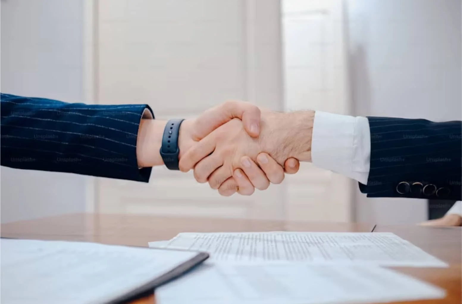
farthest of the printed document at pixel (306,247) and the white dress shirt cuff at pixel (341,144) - The white dress shirt cuff.
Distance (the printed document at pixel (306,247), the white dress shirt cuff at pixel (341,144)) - 6.0 inches.
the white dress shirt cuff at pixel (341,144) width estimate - 2.8 inches.
